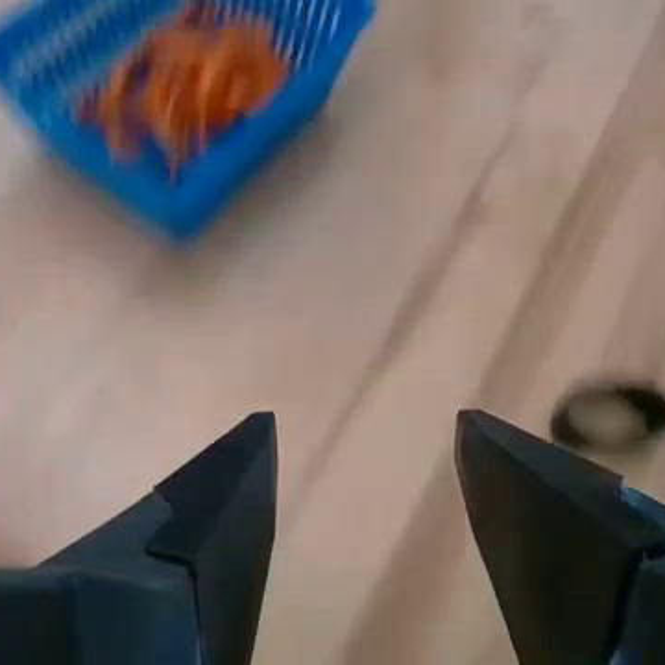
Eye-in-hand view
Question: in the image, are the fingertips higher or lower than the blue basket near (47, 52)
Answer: lower

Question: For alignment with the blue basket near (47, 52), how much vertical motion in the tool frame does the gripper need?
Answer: 8.5 cm up

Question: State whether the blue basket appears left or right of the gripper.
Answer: left

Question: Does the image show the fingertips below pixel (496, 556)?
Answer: no

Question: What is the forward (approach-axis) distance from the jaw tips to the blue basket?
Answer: 19.7 cm

